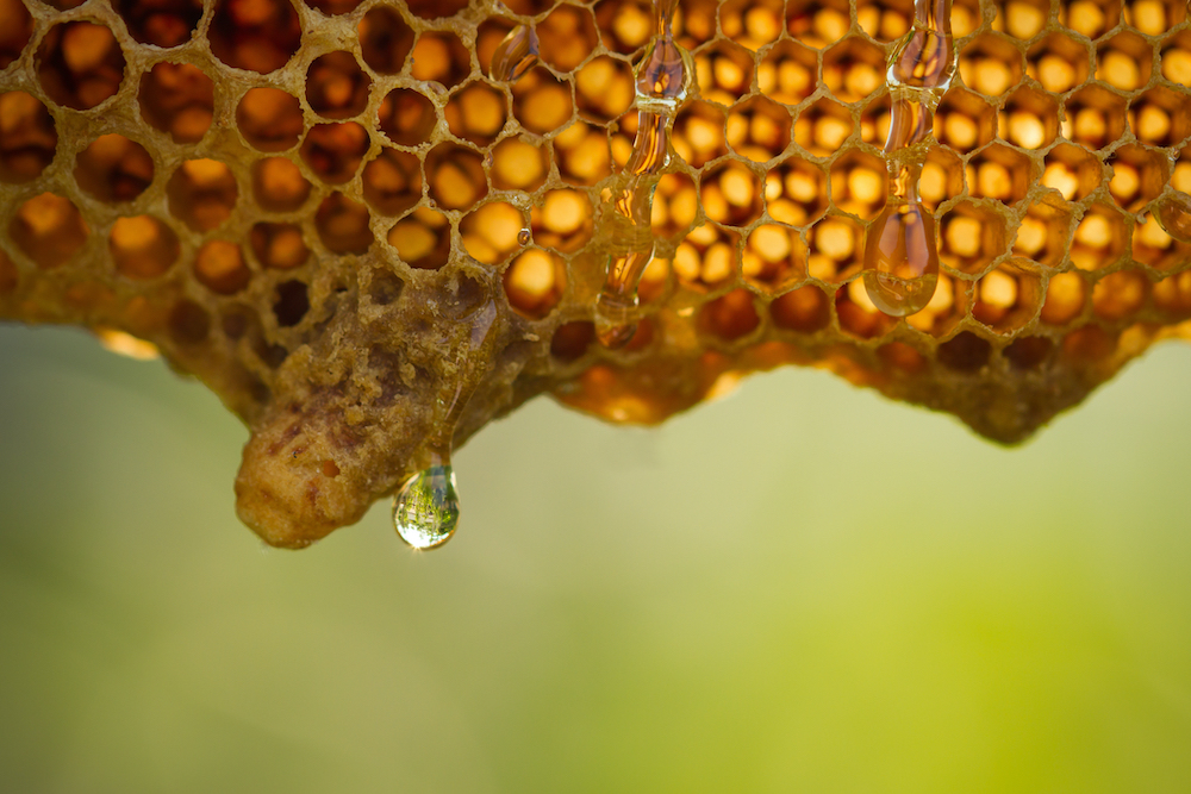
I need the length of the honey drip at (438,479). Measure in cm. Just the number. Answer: 2.1
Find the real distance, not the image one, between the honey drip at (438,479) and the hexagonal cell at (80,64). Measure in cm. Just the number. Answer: 4.4
